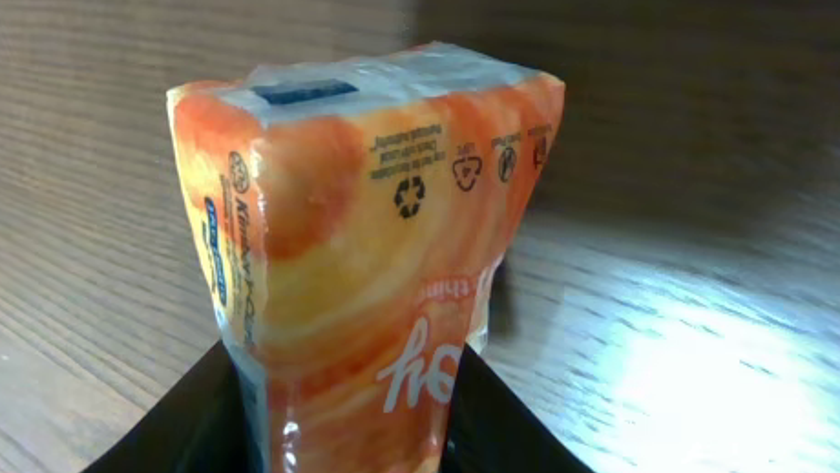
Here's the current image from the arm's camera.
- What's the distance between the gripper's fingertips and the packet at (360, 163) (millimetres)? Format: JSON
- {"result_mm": 46}
